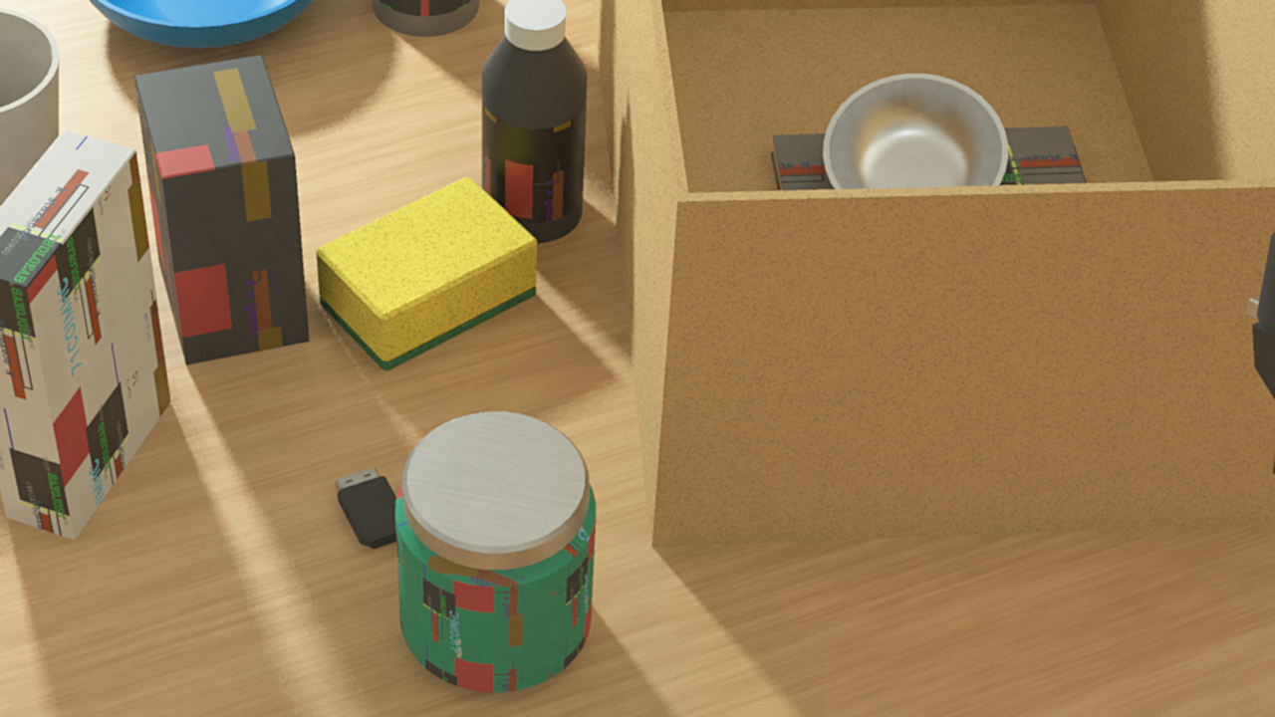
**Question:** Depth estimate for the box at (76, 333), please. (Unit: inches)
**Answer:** 42.9 inches

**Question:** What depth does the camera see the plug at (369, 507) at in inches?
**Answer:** 45.7 inches

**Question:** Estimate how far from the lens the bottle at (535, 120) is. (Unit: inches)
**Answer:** 48.9 inches

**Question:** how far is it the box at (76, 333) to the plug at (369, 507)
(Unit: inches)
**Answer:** 6.4 inches

